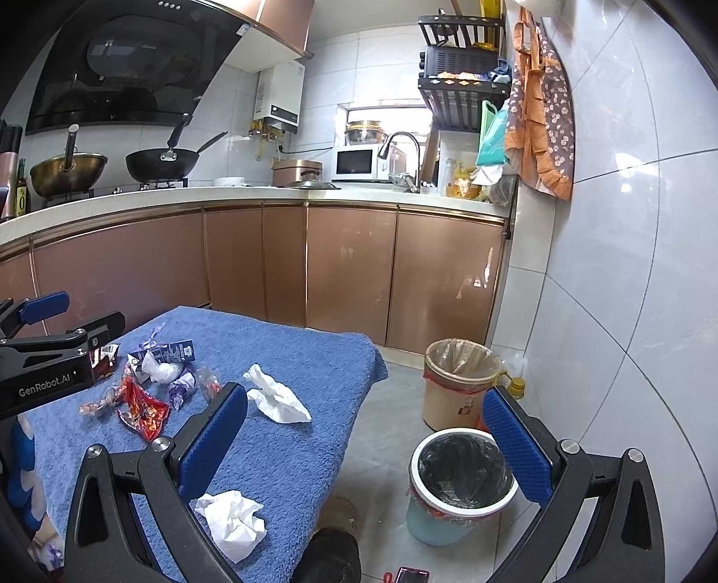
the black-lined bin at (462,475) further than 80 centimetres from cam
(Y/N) N
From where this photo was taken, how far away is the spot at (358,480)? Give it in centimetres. about 71.2 centimetres
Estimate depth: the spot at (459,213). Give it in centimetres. about 101.6 centimetres
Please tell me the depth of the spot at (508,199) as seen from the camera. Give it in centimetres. about 81.5 centimetres
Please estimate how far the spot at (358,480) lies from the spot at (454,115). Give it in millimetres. about 1656 millimetres
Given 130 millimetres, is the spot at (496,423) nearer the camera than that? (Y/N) Y
